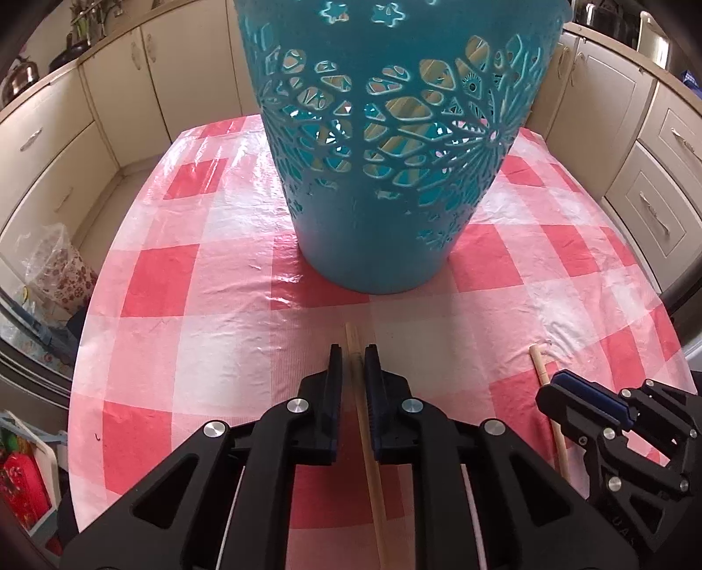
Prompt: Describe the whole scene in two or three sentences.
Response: A table covered with a shiny red and white checked cloth stands in a kitchen with pale cabinets and drawers around it. A teal basket with flower-like cut-outs sits on the table, and two thin wooden sticks are nearby. Black gripper jaws reach in from the bottom, and another black mechanical part is at the lower right.

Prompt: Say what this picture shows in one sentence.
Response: A robot gripper holds its jaws around a thin wooden stick over a checked tablecloth, with a teal cut-out basket standing in front of it in a kitchen.

Prompt: Report the point-to-point distance between the counter at pixel (184, 281) and the teal cut-out basket at pixel (386, 176).
Response: Roughly 13.9 cm in a straight line.

Prompt: How far does point (156, 435) lie from the point of view of this shot?
Response: 9.7 cm from the camera.

Prompt: Tell me which of the teal cut-out basket at pixel (386, 176) and the counter at pixel (184, 281) is more distant from the lens.
Response: The counter is deeper.

Prompt: Which is farther out, point (387, 438) or point (270, 348)?
Response: point (270, 348)

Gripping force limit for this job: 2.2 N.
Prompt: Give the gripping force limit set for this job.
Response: 2.2 N

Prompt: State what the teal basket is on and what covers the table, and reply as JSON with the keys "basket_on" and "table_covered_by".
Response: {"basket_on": "table", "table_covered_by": "red and white checked tablecloth"}

